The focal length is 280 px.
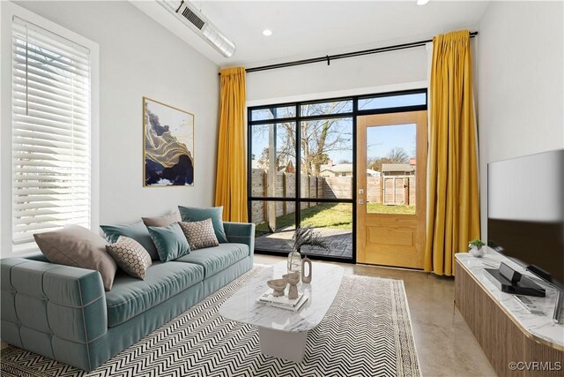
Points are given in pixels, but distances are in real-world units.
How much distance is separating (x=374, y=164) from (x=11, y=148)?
373cm

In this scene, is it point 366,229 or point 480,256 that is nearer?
point 480,256

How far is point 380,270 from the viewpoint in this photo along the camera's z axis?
12.1ft

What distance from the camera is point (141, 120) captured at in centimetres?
316

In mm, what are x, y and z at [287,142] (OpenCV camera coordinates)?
(91, -728, 4480)

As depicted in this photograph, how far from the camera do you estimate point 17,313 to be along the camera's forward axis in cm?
180

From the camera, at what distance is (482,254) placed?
7.98 ft

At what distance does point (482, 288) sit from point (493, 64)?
228 centimetres

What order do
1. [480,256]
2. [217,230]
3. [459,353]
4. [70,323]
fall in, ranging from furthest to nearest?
[217,230] > [480,256] > [459,353] > [70,323]

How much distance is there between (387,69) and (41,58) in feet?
12.0

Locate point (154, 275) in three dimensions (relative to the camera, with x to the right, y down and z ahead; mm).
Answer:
(-1012, 686, 2240)

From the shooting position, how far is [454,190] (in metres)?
3.31

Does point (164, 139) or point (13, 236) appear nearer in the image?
point (13, 236)

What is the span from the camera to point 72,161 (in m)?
2.49

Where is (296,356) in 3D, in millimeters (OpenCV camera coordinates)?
(93, 1071, 1804)

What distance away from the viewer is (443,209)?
3.37 metres

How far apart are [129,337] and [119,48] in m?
2.70

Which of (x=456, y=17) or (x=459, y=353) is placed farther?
(x=456, y=17)

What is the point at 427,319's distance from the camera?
2.41 metres

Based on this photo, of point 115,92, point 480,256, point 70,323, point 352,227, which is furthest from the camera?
point 352,227

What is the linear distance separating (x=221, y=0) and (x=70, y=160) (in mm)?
2118

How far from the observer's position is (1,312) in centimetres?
187

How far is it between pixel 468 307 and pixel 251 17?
11.5 feet
